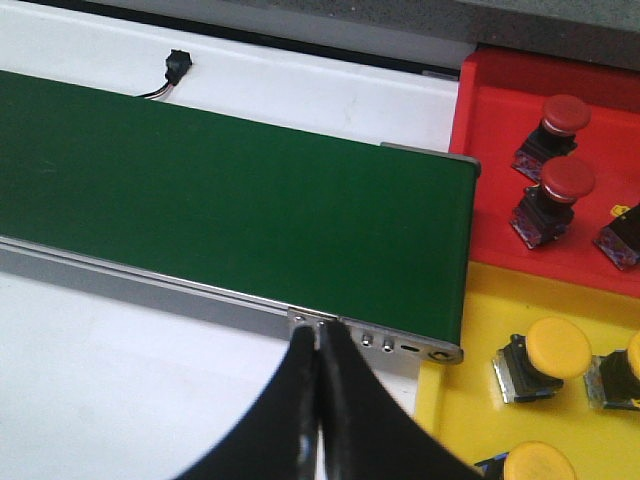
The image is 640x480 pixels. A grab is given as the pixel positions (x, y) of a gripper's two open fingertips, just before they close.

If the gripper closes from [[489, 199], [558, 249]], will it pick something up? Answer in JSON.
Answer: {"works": false, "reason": "misses"}

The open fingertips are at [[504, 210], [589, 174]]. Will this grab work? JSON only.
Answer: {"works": true}

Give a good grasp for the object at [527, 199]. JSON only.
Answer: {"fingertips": [[535, 174], [571, 225]]}

